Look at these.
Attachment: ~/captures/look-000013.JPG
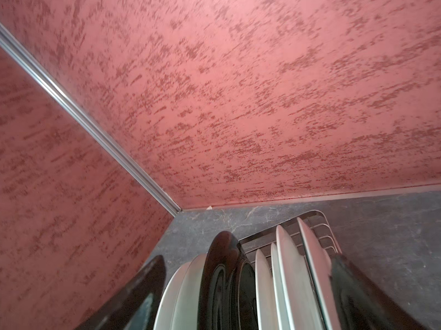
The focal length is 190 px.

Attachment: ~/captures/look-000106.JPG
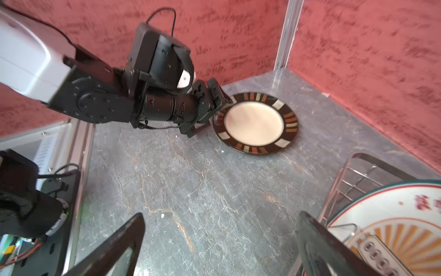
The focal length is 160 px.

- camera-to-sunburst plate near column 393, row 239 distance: 172 millimeters
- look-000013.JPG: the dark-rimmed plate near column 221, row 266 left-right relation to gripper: left
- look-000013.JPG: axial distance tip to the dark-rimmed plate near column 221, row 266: 96 millimeters
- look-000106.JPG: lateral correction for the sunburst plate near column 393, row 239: right 196 millimeters
